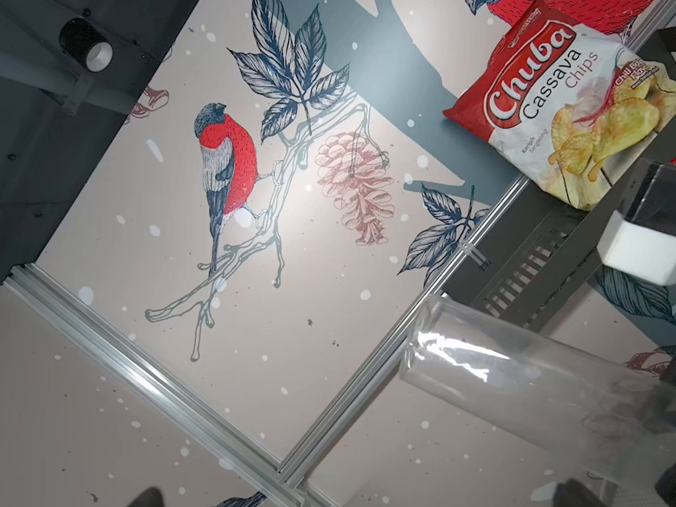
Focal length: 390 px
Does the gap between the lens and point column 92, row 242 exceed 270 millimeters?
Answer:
yes
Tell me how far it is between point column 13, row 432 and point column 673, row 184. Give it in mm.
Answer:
644 millimeters
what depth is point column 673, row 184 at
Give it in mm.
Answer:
156 millimeters
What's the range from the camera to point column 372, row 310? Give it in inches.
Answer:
24.6 inches
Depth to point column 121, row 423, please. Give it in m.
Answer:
0.561 meters
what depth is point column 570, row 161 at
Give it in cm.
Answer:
47.5 centimeters
